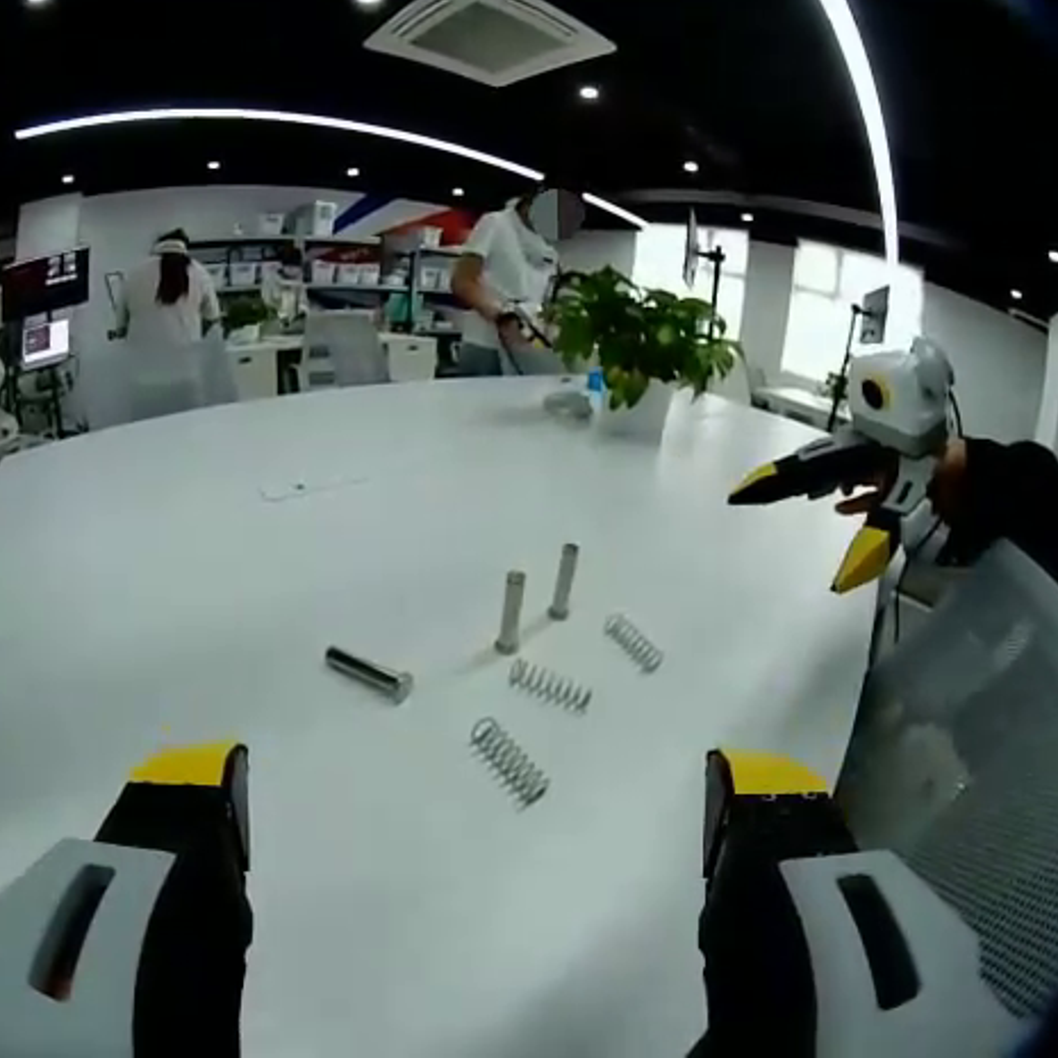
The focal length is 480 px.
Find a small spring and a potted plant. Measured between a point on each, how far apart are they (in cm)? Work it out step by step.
Small spring: at (551, 688), depth ≈ 29.1 cm
Potted plant: at (651, 340), depth ≈ 77.7 cm
Gap in the image plane ≈ 50.9 cm
Depth gap = 77.7 − 29.1 = 48.6 cm
Straight-line distance = √(gap in the image plane² + depth gap²) = √(50.9² + 48.6²) = 70.4 cm
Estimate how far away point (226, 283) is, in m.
3.919
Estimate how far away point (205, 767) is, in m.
0.083
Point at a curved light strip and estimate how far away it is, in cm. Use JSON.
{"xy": [353, 126], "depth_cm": 266.3}
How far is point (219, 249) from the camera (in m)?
3.738
